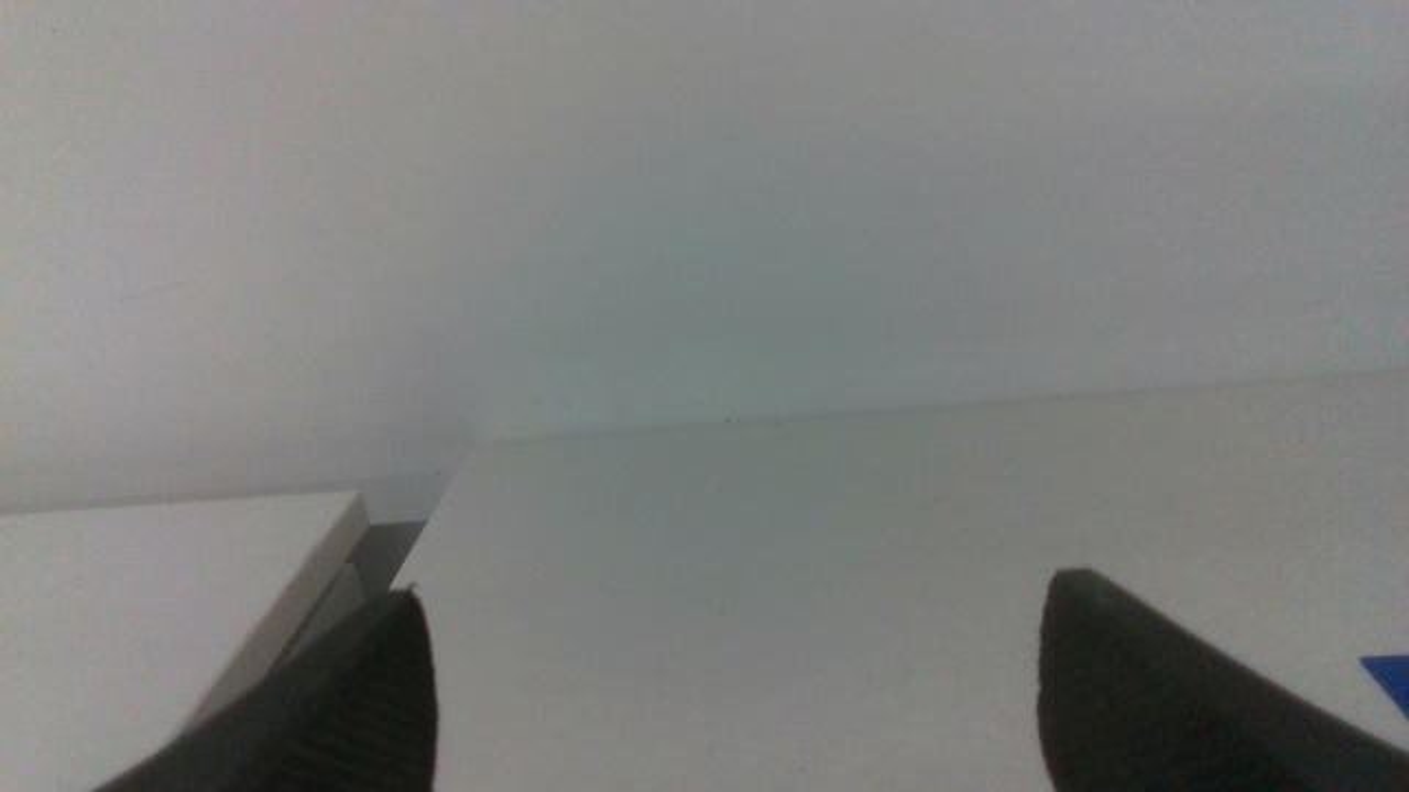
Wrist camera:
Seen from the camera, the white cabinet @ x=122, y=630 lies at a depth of 50.9 cm.
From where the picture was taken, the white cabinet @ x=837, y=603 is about 46.5 cm away.
